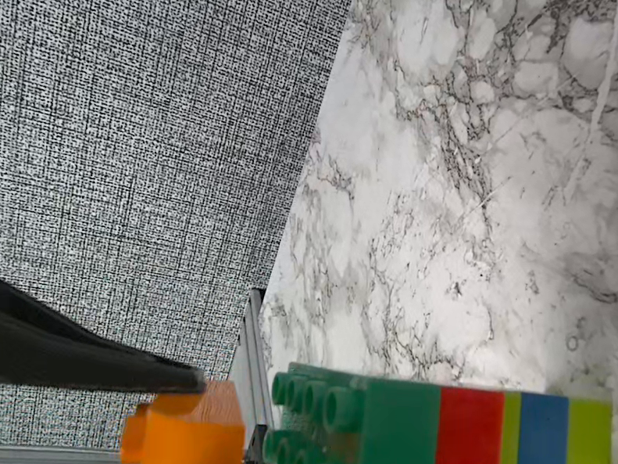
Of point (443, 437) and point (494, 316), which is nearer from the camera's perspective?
point (443, 437)

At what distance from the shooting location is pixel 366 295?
1.219 ft

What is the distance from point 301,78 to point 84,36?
0.731ft

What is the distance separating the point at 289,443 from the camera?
154 mm

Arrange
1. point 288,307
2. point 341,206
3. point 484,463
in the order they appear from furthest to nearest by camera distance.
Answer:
point 288,307
point 341,206
point 484,463

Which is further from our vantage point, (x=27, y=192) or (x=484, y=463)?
(x=27, y=192)

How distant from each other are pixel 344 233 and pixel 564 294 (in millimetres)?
261

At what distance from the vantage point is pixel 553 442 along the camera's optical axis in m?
0.140

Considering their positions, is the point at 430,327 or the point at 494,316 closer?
the point at 494,316

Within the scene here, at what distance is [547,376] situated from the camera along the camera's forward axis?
186mm

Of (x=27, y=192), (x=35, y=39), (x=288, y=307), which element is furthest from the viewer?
(x=27, y=192)

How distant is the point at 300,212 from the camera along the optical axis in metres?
0.586

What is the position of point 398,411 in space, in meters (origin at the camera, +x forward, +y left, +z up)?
(0.121, -0.022, -0.040)

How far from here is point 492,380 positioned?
216 millimetres

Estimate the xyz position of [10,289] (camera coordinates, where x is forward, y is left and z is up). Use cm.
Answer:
(16.7, 8.2, -1.6)

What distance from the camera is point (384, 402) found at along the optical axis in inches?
4.74

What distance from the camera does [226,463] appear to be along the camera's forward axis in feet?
0.338

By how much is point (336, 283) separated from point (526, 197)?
0.766ft

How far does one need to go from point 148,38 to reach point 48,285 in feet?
1.049

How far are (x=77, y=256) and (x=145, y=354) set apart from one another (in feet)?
2.034

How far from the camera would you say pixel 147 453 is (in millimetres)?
113

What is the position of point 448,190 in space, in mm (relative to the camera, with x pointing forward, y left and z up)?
(287, -79, 22)

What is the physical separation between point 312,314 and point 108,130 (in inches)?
12.85
